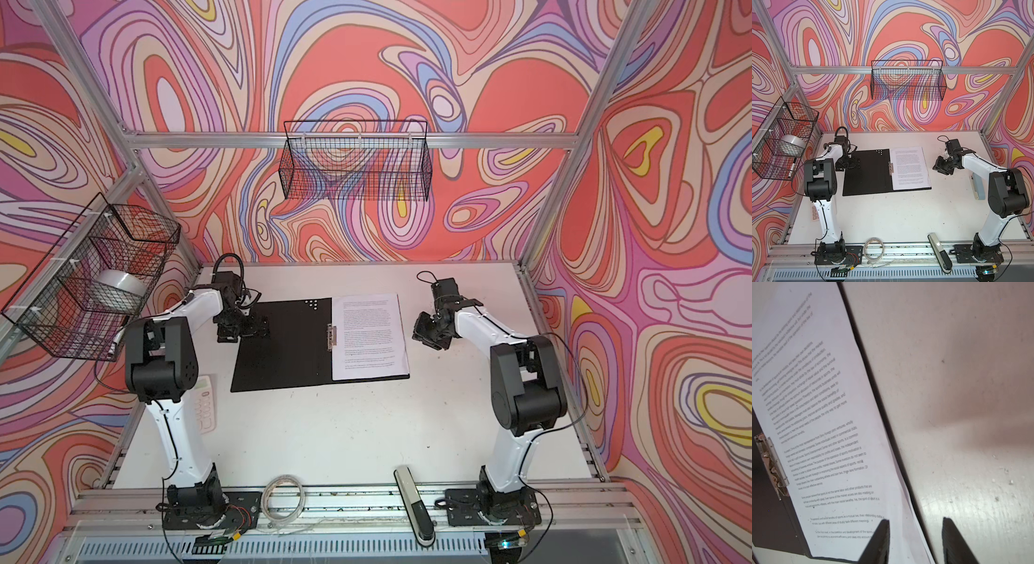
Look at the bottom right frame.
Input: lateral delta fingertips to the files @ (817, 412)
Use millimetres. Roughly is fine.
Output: 110 mm to the left.
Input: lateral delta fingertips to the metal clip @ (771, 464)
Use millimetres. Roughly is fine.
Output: 225 mm to the left.
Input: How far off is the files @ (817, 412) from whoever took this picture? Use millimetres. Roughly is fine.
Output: 194 mm.
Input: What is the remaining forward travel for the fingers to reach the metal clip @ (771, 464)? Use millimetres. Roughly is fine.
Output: 159 mm.
